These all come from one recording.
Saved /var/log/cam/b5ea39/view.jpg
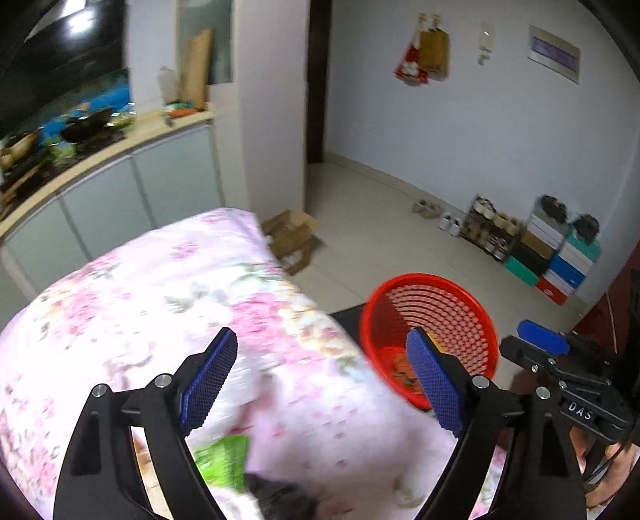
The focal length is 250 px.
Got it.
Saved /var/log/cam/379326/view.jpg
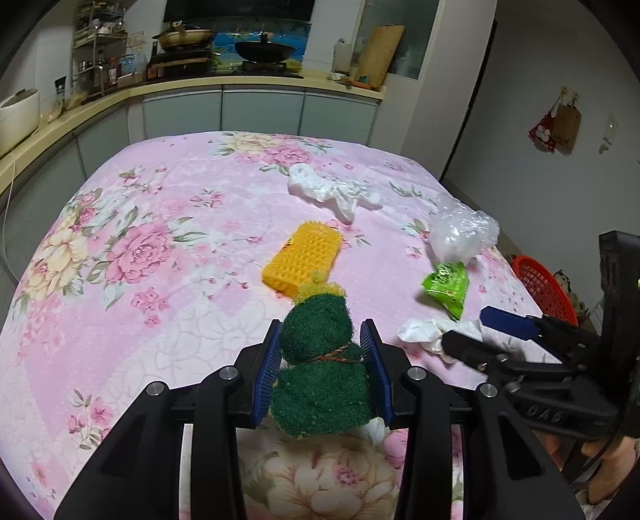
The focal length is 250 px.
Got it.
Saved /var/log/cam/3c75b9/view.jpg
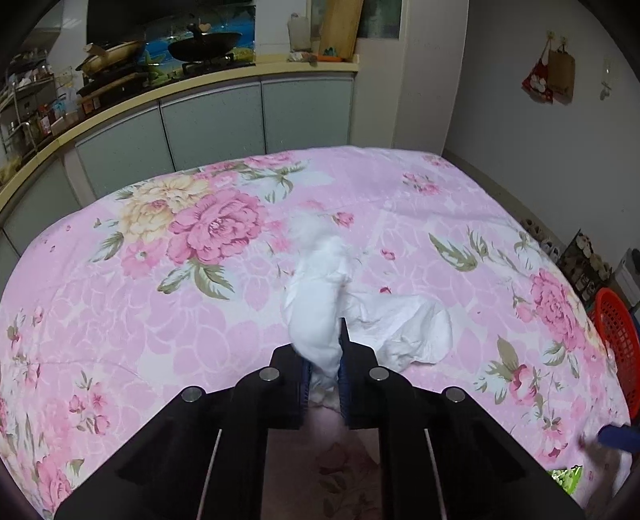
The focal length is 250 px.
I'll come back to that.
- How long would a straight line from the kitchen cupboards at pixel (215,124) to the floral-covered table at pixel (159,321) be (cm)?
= 83.9
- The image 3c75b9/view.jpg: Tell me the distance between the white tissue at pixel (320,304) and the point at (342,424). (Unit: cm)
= 6.2
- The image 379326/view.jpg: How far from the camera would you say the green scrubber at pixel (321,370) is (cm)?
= 8.5
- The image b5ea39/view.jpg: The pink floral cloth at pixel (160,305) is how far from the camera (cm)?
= 27.2
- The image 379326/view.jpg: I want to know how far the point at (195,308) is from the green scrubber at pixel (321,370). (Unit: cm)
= 12.5
